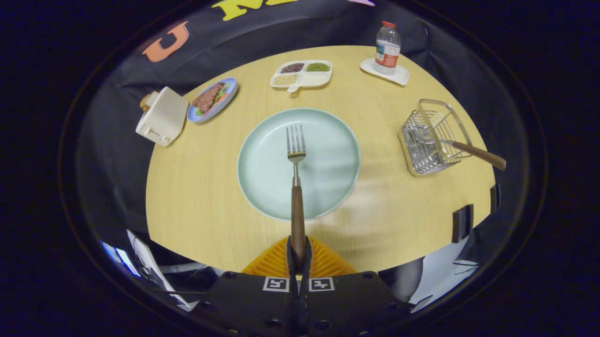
Estimate how far from the lens the spot at pixel (425, 170) is. It's 170 mm away.
Which is the more faraway one, the pale green plate at (328, 141) or the spot at pixel (341, 192)? The more distant is the pale green plate at (328, 141).
Camera distance of the spot at pixel (189, 231)? I'd say 251 mm.
Okay, the round wooden table at (197, 187) versus the spot at pixel (400, 192): which one's closer to the camera? The spot at pixel (400, 192) is the nearer one.
So how far away from us is the spot at pixel (270, 97) in this picture? Roughly 324 mm.
Please tell me the depth of the spot at pixel (426, 198) as seen from the camera. The spot at pixel (426, 198) sits about 188 mm away.
How much distance separates the camera from the spot at pixel (324, 106)? The depth is 283 mm.
